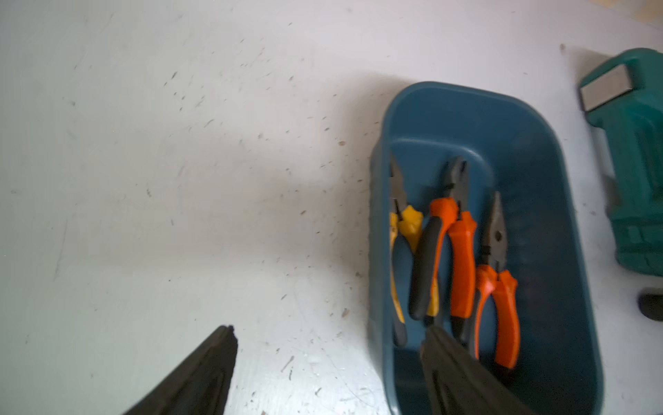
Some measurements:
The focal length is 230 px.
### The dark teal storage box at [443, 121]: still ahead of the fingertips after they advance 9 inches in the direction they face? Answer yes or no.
no

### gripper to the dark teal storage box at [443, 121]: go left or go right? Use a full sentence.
In the photo, the dark teal storage box at [443, 121] is found to the right of the gripper.

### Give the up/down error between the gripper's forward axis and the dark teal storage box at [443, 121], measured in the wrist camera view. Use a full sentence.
In the gripper's frame, the dark teal storage box at [443, 121] sits relative to its pointing line, up or down, at 2.2 inches up.

